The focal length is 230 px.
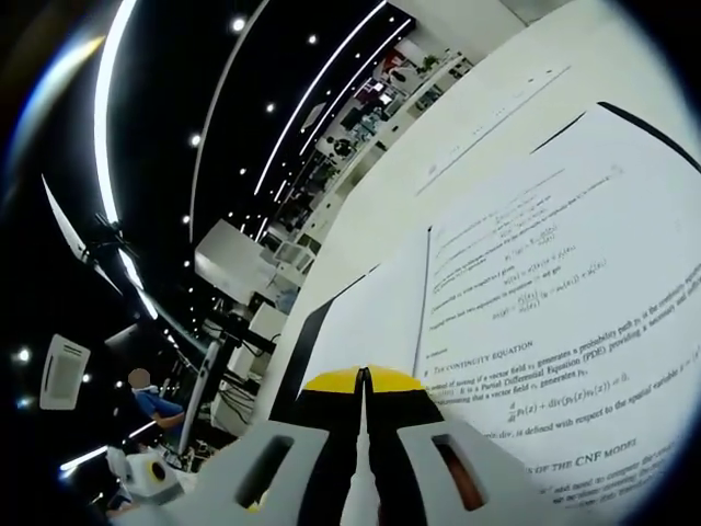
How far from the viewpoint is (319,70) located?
3478 mm

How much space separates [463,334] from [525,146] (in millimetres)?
167

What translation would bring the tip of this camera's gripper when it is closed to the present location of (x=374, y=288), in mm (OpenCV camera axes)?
(11, -41, 110)

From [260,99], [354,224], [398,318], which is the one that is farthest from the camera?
[260,99]

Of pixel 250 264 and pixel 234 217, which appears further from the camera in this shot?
pixel 234 217

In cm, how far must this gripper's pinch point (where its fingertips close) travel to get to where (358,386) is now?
3.5

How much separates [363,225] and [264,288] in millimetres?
3950

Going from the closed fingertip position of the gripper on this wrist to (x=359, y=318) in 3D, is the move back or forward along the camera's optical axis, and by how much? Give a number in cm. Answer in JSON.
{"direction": "forward", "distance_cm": 9.8}

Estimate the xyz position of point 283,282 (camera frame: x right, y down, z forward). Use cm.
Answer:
(-139.0, 25.5, 406.1)

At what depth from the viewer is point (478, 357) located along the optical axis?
89 mm

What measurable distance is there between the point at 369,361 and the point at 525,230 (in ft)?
0.453

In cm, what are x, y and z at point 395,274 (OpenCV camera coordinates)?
(3.3, 0.6, 20.9)

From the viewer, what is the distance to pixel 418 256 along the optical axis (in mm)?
190

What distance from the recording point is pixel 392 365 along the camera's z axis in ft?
0.456

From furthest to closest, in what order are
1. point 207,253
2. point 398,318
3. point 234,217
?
point 234,217, point 207,253, point 398,318

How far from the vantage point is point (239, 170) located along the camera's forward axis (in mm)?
3990

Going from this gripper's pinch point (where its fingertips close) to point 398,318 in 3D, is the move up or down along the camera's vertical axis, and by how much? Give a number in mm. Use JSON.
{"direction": "up", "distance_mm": 25}

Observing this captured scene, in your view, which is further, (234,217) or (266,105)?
(234,217)

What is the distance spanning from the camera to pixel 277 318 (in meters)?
1.969

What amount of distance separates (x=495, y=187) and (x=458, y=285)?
0.271ft

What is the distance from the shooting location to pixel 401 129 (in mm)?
1836

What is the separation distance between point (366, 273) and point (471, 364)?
210mm

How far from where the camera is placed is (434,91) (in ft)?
10.793

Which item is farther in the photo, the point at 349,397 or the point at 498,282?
the point at 498,282

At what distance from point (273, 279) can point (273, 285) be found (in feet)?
0.357

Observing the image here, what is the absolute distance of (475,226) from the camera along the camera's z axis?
0.469 ft

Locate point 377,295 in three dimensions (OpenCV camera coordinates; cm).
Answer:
(1.7, 2.6, 21.9)
